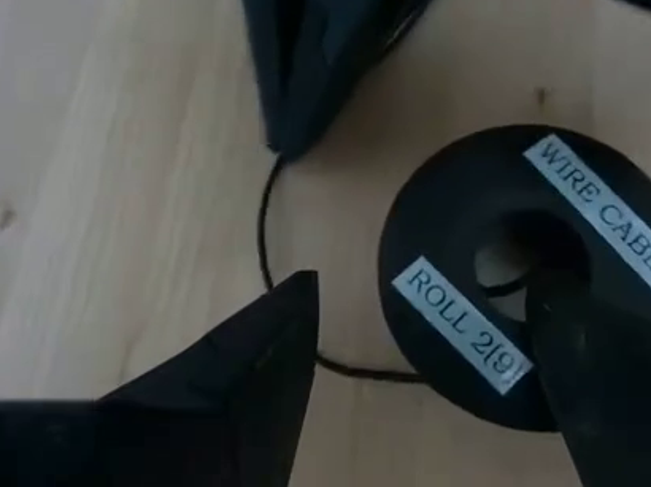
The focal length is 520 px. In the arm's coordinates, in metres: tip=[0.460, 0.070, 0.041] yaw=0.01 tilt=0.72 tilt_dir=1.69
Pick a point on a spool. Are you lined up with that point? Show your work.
Spool: pixel (437, 218)
Going straight down, the gripper lands at: (424, 295)
Offset right in the image ~ 0.003 m
Offset up in the image ~ 0.017 m
Image right, in the arm's axes = (cos(yaw), sin(yaw)) = (cos(0.01), sin(0.01)) = (1.000, 0.010)
Image up, in the arm's axes = (-sin(yaw), cos(yaw)) = (-0.010, 1.000)
Move = offset right * image right + offset up * image up = 0.003 * (1.000, 0.010) + 0.017 * (-0.010, 1.000) = (0.003, 0.017) m
New position = tip + move = (0.460, 0.070) + (0.003, 0.017) = (0.463, 0.087) m
Length of the move = sqrt(0.003**2 + 0.017**2) = 0.017 m
Lined up (within 0.02 m)? 0.017 < 0.02, so yes
